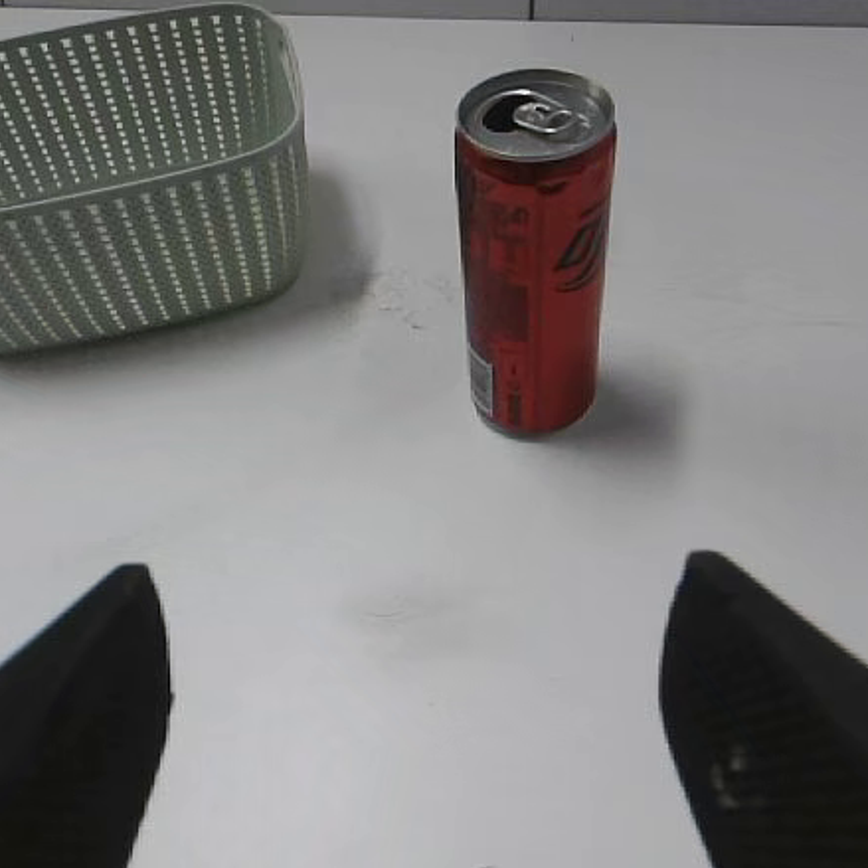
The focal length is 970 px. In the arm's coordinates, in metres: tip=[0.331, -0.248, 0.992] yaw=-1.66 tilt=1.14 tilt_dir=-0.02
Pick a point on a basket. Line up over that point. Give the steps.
Basket: pixel (70, 222)
Spot straight below the gripper: below the image
Error right in the image ≈ -0.151 m
Error up in the image ≈ 0.260 m
Image right, in the arm's axes = (cos(yaw), sin(yaw)) = (cos(-1.66), sin(-1.66)) = (-0.089, -0.996)
Image up, in the arm's axes = (-sin(yaw), cos(yaw)) = (0.996, -0.089)
Move = error right × image right + error up × image up = -0.151 × (-0.089, -0.996) + 0.260 × (0.996, -0.089) = (0.272, 0.127) m
Goal = tip + move = (0.331, -0.248) + (0.272, 0.127) = (0.603, -0.121) m
Distance to move = √(0.272² + 0.127²) = 0.300 m
Lined up before moving (within 0.02 m)? 0.300 ≥ 0.02, so no
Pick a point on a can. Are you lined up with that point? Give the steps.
Can: pixel (534, 137)
Spot straight below the gripper: below the image
Error right in the image ≈ 0.030 m
Error up in the image ≈ 0.210 m
Image right, in the arm's axes = (cos(yaw), sin(yaw)) = (cos(-1.66), sin(-1.66)) = (-0.089, -0.996)
Image up, in the arm's axes = (-sin(yaw), cos(yaw)) = (0.996, -0.089)
Move = error right × image right + error up × image up = 0.030 × (-0.089, -0.996) + 0.210 × (0.996, -0.089) = (0.206, -0.049) m
Goal = tip + move = (0.331, -0.248) + (0.206, -0.049) = (0.537, -0.297) m
Distance to move = √(0.206² + (-0.049)²) = 0.212 m
Lined up (within 0.02 m)? 0.212 ≥ 0.02, so no
